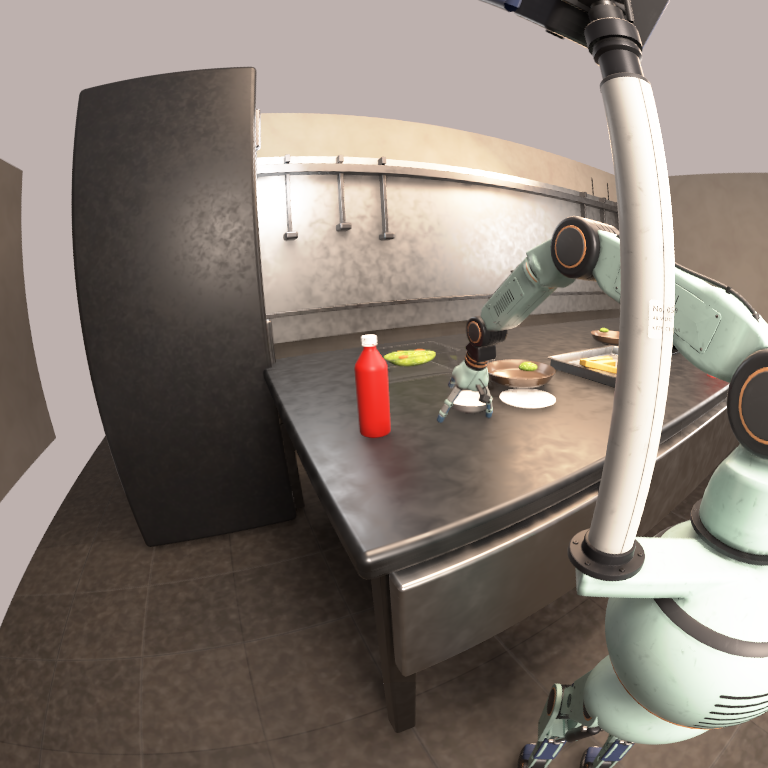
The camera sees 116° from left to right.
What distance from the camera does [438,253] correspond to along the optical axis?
2.67 meters

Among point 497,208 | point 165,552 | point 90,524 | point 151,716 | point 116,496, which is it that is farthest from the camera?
point 497,208

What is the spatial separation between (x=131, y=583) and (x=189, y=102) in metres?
2.30

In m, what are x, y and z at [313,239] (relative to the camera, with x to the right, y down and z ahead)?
(-0.453, -0.929, 2.296)

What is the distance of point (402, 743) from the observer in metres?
0.79

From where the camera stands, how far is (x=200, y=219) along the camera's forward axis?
142.9 centimetres

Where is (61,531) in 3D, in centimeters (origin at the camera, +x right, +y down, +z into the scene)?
(-206.8, 94.6, 168.6)

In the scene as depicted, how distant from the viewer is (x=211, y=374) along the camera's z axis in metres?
1.62

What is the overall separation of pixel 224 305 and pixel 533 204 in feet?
8.89

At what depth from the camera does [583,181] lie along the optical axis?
11.642 feet

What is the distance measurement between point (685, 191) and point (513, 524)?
652.9 cm

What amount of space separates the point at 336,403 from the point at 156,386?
37.37 inches

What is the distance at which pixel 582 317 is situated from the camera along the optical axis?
13.089 feet

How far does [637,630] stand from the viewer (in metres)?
0.29

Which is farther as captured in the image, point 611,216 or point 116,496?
point 611,216

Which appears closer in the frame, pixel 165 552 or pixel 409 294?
pixel 165 552

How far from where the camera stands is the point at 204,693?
0.92m

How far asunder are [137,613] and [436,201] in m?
3.10

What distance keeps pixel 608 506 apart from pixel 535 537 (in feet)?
1.24

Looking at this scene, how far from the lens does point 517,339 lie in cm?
207.7

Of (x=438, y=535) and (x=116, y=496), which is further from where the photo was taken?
(x=116, y=496)

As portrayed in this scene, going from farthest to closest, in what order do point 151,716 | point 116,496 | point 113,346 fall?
point 116,496 → point 113,346 → point 151,716

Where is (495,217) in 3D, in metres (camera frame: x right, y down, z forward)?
(0.901, -1.346, 2.782)
